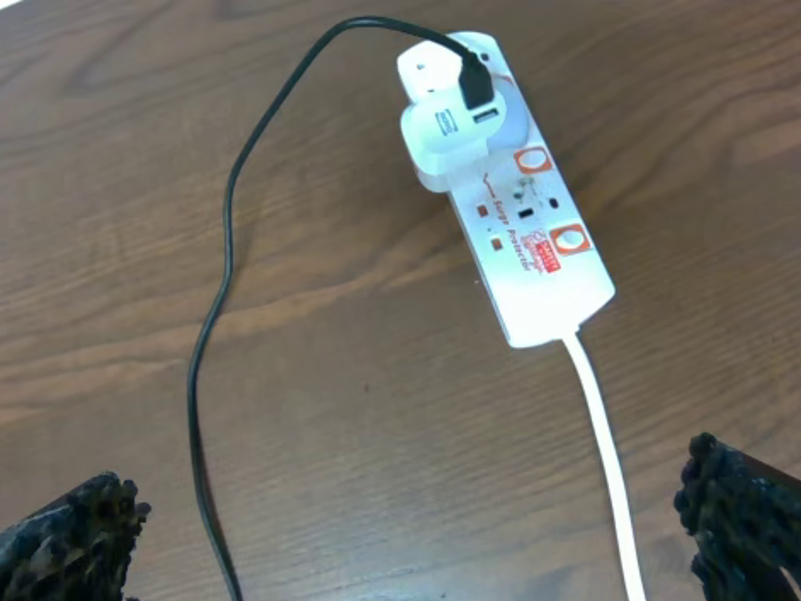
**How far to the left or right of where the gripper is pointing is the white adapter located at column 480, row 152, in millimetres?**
Right: 50 mm.

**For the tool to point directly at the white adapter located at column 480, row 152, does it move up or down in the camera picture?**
Up.

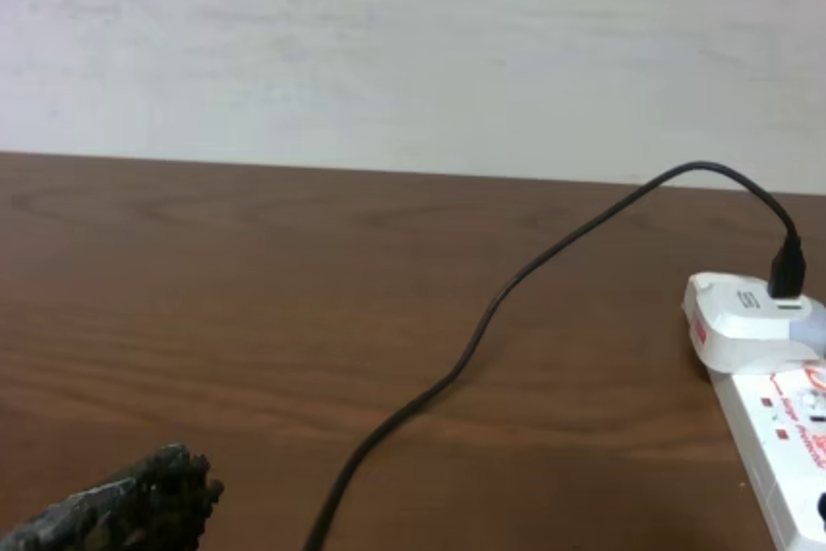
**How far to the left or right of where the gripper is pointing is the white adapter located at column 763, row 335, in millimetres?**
Right: 135 mm.

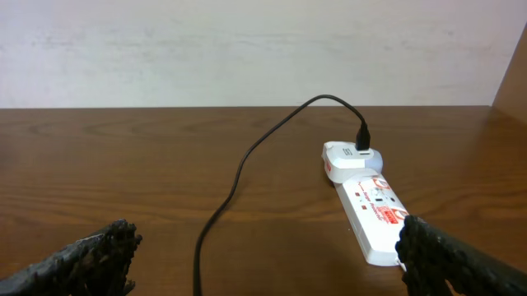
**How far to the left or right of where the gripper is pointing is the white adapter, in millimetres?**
Right: 128 mm.

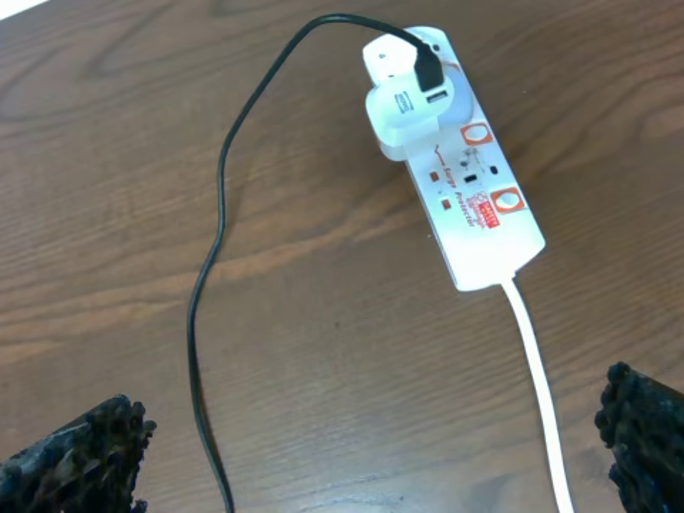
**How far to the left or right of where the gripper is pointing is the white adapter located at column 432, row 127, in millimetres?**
Right: 50 mm.

